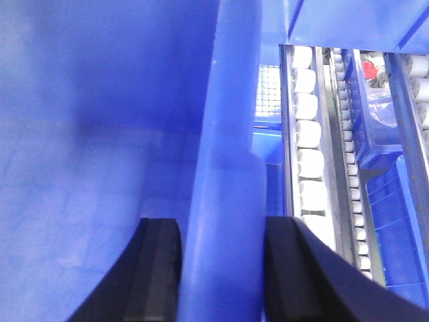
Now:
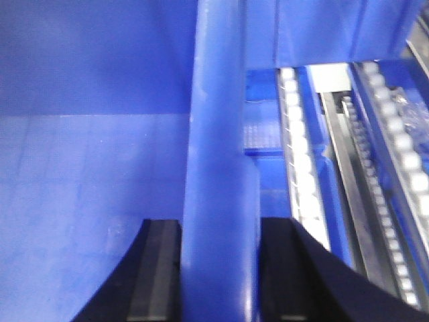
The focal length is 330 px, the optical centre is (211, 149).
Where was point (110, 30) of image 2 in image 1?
out of view
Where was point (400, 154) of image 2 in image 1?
out of view
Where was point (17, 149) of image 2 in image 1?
out of view
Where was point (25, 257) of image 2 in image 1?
out of view
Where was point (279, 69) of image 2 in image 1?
[291, 46]
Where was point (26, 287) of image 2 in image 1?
out of view
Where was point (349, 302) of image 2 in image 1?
on the gripper
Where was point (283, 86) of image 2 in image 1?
[295, 78]
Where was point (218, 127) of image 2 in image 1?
moved
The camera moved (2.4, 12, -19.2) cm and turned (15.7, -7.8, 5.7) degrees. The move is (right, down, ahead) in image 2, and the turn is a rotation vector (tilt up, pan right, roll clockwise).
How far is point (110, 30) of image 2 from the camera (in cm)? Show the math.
Same point in image 1: out of view, so can't triangulate
Estimated depth: about 21.6 cm
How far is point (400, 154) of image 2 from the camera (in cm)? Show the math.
Same point in image 1: out of view, so can't triangulate
Estimated depth: about 46.2 cm
